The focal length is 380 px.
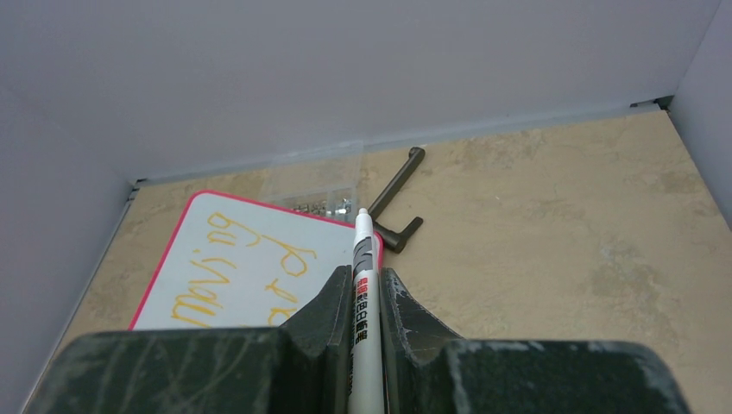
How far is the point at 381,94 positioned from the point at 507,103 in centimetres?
22.9

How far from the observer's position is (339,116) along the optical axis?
2.390 ft

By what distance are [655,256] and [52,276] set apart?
1076 millimetres

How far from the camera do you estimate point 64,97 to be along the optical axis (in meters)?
0.734

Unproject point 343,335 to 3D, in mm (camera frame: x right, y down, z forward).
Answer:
(-6, 26, 78)

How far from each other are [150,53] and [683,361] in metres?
0.892

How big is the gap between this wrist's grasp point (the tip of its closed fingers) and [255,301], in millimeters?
396

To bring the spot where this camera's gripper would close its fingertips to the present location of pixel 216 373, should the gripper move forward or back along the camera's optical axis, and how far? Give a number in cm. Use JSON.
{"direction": "back", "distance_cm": 11.7}

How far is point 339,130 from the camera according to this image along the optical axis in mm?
761

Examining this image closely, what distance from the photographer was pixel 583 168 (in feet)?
1.981

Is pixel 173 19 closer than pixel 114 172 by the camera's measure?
Yes

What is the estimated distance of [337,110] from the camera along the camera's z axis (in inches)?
28.26

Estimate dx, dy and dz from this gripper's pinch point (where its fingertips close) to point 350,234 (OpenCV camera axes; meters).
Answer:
(-0.034, 0.008, 0.444)

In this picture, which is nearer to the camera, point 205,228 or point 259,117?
point 205,228

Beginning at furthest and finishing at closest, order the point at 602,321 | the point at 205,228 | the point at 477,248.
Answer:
the point at 477,248 → the point at 205,228 → the point at 602,321

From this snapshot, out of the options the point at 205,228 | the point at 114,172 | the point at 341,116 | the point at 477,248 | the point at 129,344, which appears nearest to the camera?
the point at 129,344

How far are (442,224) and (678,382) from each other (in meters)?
0.352

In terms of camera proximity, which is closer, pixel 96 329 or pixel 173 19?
pixel 173 19

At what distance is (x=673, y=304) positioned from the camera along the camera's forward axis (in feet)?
1.522

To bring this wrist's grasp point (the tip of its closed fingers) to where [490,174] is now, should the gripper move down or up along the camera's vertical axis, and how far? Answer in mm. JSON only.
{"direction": "up", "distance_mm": 91}

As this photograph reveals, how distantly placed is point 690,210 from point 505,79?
1.102 feet

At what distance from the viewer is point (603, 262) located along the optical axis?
51.6cm

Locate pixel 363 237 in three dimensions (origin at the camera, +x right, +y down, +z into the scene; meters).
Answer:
(-0.004, 0.011, 0.159)

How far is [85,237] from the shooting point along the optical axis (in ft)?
2.743

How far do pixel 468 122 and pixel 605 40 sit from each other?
0.246 m

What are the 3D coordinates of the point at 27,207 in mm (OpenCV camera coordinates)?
(-682, -9, 731)

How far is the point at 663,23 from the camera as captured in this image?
539 mm
